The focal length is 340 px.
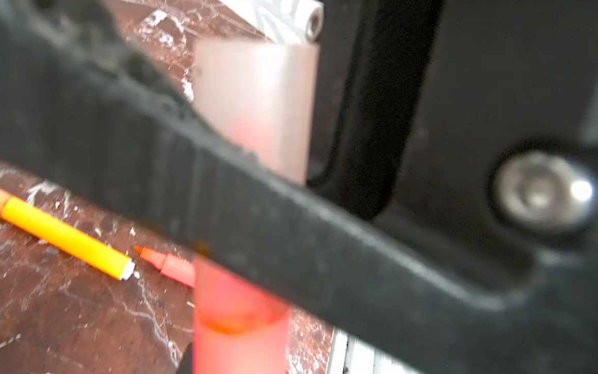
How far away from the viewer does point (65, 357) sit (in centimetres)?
20.0

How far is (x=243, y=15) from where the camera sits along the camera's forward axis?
27.13 inches

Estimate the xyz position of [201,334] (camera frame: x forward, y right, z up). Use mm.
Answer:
(60, -17, -24)

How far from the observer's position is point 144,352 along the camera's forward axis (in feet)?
0.756

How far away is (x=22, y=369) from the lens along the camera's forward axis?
0.601 ft

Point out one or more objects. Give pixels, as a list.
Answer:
- cap [255,97]

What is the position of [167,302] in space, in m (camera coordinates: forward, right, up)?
(0.258, -0.102, -0.084)

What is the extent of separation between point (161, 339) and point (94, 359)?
4.6cm

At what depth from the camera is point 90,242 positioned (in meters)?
0.233

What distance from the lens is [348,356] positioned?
1.097 feet

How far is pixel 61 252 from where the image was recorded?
0.750 feet

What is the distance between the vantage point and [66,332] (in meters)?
0.206
